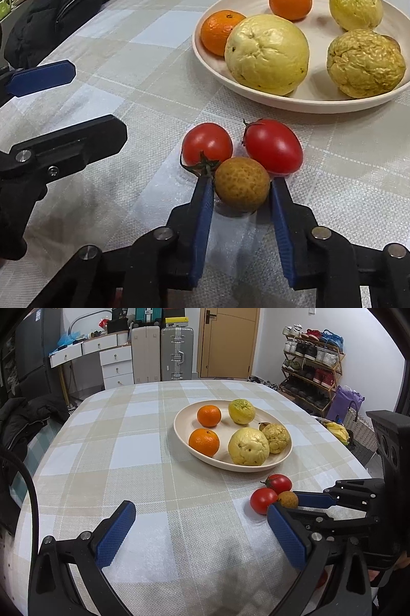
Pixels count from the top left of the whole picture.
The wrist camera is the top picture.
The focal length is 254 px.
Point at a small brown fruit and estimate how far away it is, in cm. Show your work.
Location: (240, 184)
Edges: (226, 160), (257, 209)
Size in pixels = sqrt((257 - 226)**2 + (209 - 160)**2) = 58 px
Physical size ~ 2.8 cm
Depth = focal length * physical size / size in pixels = 254 * 2.8 / 58 = 12.3 cm
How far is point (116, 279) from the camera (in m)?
0.063
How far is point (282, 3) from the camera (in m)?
0.224
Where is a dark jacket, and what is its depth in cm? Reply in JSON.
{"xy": [72, 3], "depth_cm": 53.7}
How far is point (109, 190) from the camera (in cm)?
14.6
